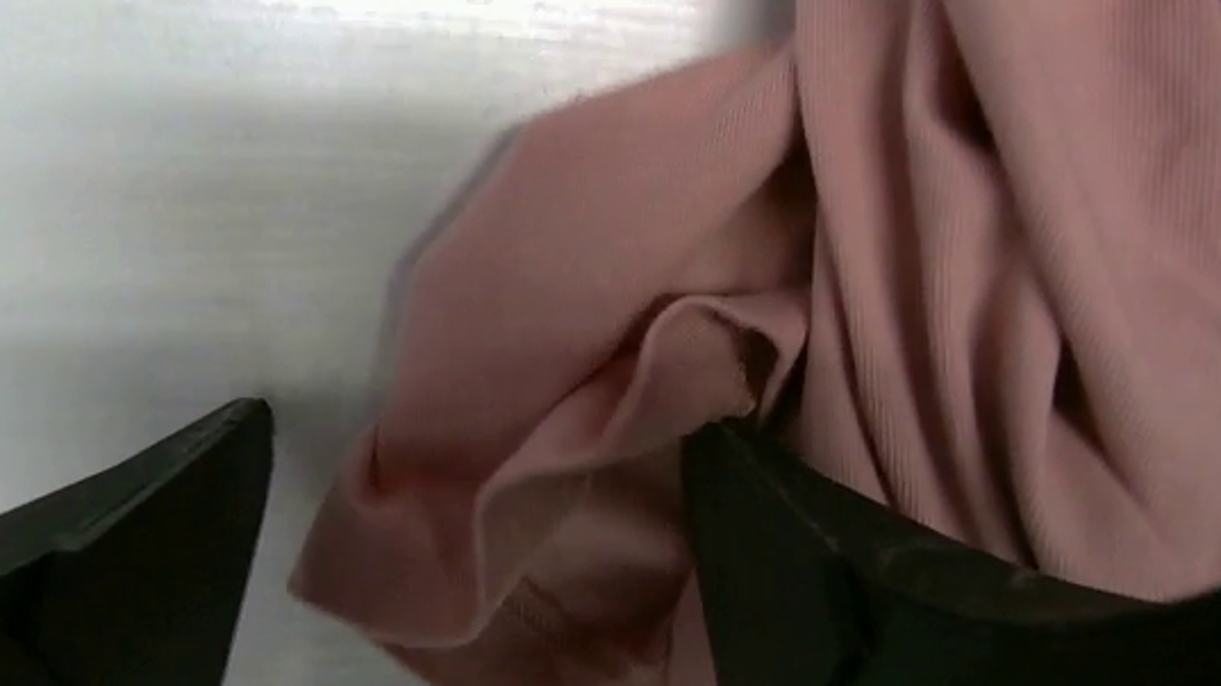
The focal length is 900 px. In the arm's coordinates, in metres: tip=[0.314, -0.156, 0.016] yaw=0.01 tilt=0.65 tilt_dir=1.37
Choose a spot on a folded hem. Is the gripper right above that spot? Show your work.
Folded hem: pixel (567, 494)
Going straight down, the gripper lands at: (471, 420)
Offset right in the picture ≈ 0.012 m
Offset up in the picture ≈ -0.006 m
Picture right, in the arm's axes = (cos(yaw), sin(yaw)) = (cos(0.01), sin(0.01)) = (1.000, 0.010)
Picture up, in the arm's axes = (-sin(yaw), cos(yaw)) = (-0.010, 1.000)
Move = offset right × picture right + offset up × picture up = 0.012 × (1.000, 0.010) + (-0.006) × (-0.010, 1.000) = (0.012, -0.006) m
Target = tip + move = (0.314, -0.156) + (0.012, -0.006) = (0.326, -0.162) m
Length of the move = √(0.012² + (-0.006)²) = 0.013 m
Lined up (within 0.02 m)? 0.013 < 0.02, so yes
